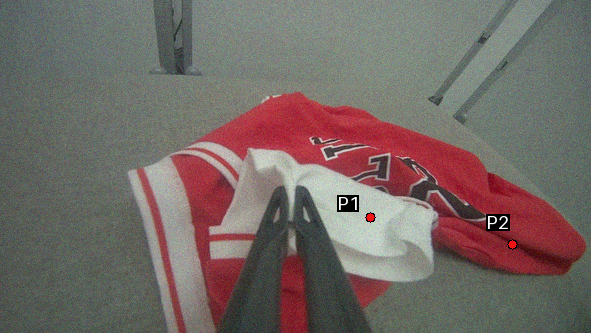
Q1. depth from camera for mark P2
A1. 21.1 cm.

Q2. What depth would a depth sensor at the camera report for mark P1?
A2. 12.6 cm.

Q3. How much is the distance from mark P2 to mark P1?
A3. 19.6 cm.

